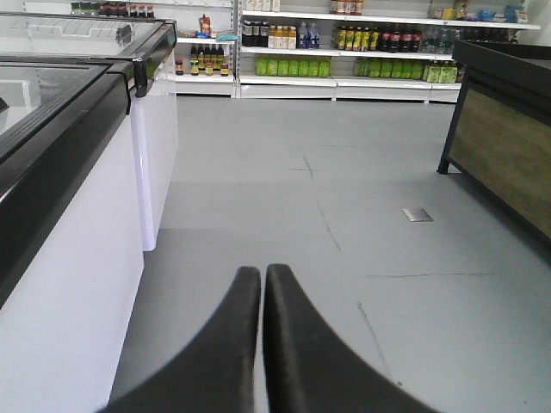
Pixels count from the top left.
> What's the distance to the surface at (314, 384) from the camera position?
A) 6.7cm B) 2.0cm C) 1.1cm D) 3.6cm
A
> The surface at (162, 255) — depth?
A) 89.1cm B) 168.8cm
B
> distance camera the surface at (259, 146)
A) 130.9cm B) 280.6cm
B
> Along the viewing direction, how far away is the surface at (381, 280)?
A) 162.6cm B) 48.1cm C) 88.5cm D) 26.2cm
A
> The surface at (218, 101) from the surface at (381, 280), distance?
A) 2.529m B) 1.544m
A
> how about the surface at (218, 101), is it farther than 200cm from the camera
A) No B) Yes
B
